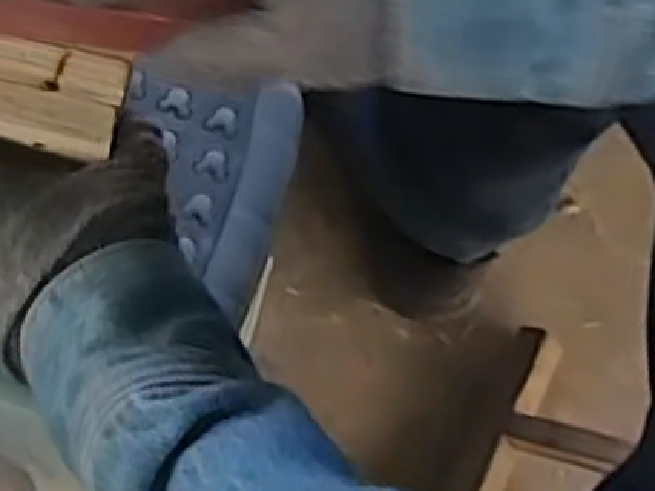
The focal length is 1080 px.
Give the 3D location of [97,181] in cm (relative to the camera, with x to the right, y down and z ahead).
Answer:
(-9.3, -2.5, 43.2)

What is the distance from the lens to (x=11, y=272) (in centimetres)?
40.7

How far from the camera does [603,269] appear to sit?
917mm

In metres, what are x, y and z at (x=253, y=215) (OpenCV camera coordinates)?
(-0.037, -0.015, 0.539)

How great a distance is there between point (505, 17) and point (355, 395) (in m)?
0.494

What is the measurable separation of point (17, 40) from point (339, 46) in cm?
13.6

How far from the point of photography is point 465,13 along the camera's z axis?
1.242 ft

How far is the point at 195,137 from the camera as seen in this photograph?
53.8cm

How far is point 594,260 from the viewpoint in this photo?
91.9cm

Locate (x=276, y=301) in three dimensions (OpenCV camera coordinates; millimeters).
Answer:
(-41, 43, 850)

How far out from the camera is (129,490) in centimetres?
35.0

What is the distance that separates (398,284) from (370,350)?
0.058m

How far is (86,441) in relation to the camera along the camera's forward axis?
1.210 ft

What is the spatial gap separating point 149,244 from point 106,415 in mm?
85

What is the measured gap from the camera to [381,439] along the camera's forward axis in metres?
0.824

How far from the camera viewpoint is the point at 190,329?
0.399 m
